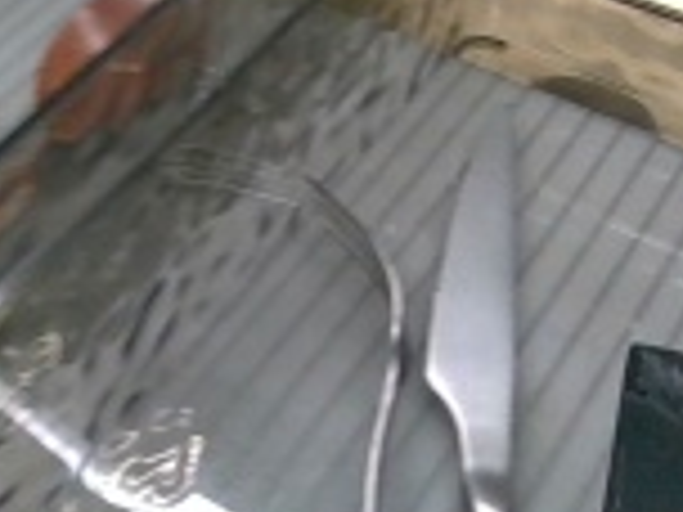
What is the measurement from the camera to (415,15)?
0.295 meters

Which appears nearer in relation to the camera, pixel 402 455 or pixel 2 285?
pixel 2 285

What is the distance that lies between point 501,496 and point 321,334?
0.060 metres

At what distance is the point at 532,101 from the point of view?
31.2 centimetres

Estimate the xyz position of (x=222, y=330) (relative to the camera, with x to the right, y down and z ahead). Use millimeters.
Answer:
(-32, 19, 253)

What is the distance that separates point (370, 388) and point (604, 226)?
8.4 centimetres

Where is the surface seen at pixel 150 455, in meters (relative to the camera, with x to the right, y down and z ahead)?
(-0.046, 0.048, 0.229)

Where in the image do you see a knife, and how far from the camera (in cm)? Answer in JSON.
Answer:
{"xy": [478, 464], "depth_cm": 23.1}

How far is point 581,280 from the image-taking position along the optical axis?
0.884 ft

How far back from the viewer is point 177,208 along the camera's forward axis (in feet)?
0.758

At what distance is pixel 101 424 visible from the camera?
230 millimetres

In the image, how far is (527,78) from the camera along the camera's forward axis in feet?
1.043

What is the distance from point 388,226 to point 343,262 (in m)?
0.018

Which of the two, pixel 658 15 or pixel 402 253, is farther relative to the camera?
pixel 658 15

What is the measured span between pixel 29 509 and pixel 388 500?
84 mm

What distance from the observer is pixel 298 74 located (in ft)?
0.814

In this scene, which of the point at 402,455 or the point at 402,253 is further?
the point at 402,253

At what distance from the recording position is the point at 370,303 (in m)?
0.261
